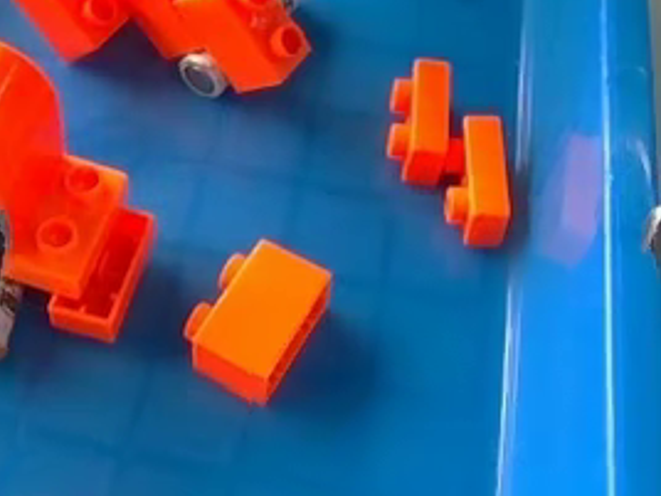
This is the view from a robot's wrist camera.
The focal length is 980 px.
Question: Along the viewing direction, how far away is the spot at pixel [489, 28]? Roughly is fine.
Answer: 11 in

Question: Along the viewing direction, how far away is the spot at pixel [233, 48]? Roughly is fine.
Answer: 9 in

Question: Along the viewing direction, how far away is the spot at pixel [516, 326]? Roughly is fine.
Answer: 9 in

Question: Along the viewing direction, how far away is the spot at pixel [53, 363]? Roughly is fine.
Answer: 8 in

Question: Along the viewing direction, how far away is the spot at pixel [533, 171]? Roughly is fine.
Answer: 10 in

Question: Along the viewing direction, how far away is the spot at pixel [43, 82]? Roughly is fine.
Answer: 8 in

